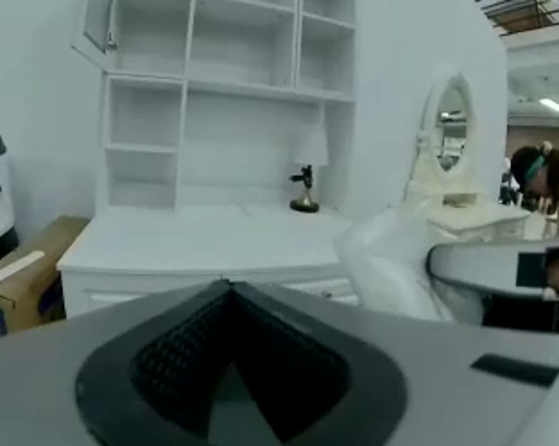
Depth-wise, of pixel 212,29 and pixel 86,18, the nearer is pixel 86,18.
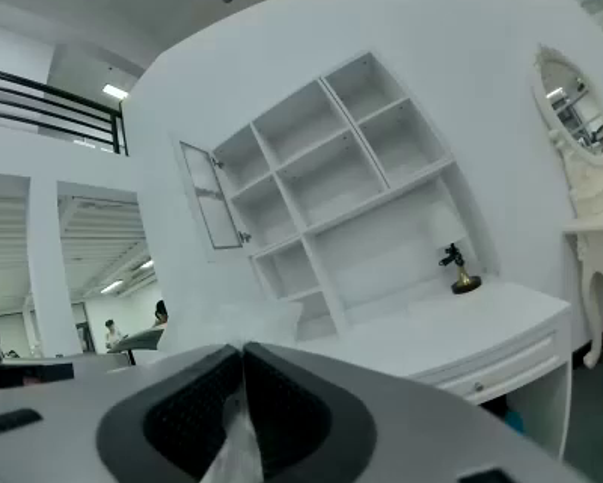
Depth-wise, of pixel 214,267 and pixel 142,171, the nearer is pixel 214,267.
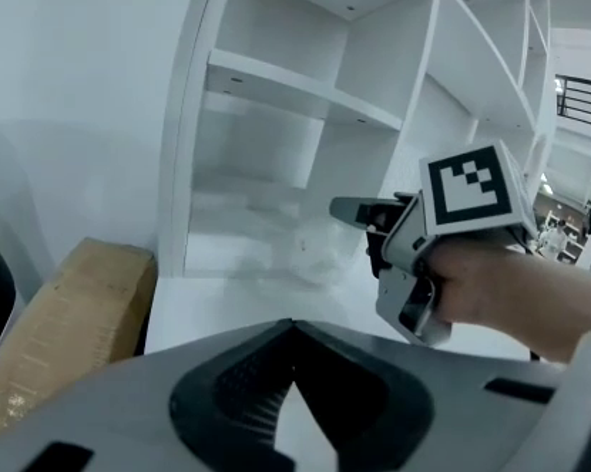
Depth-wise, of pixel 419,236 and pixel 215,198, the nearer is pixel 419,236.
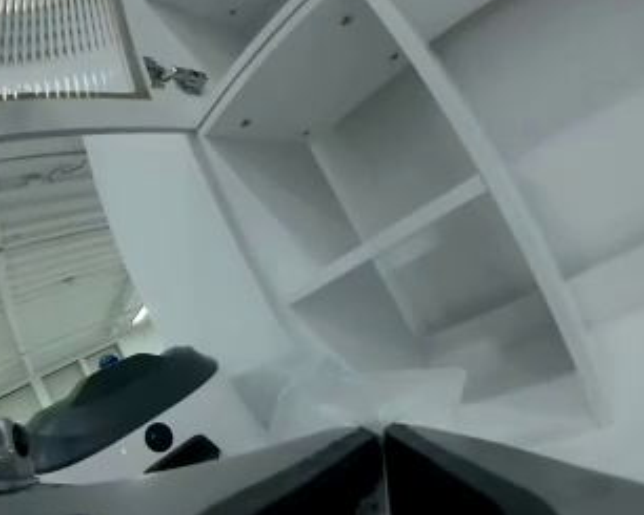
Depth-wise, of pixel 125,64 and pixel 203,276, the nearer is pixel 125,64.
